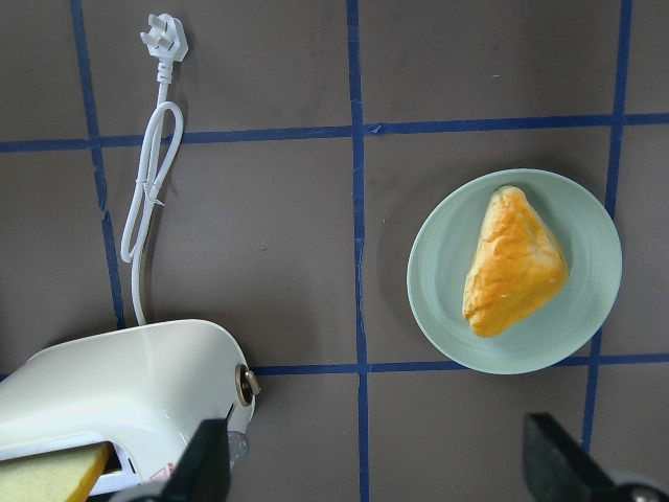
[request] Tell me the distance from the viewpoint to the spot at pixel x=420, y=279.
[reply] 46.1 cm.
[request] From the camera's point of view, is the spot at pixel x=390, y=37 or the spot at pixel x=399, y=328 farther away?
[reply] The spot at pixel x=399, y=328.
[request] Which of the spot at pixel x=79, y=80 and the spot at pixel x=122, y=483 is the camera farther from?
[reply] The spot at pixel x=79, y=80.
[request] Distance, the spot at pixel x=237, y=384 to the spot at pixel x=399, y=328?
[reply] 16.6 cm.
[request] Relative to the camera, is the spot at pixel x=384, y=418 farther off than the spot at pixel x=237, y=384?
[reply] Yes.
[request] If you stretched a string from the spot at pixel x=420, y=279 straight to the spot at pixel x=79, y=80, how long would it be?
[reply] 36.3 cm.
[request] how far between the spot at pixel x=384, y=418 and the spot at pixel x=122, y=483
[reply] 26.1 cm.
